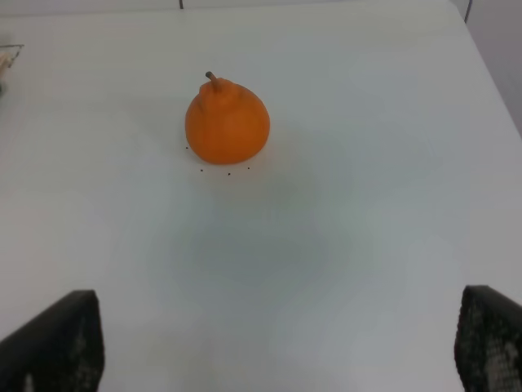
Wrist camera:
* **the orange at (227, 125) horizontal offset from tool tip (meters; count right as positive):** -0.024
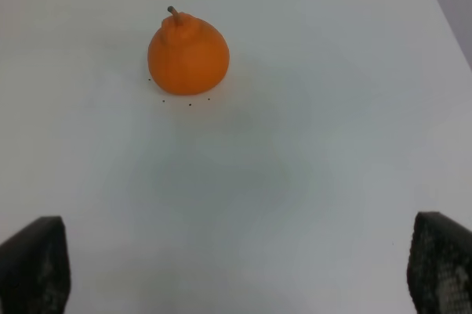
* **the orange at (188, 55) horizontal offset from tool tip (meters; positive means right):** -0.025
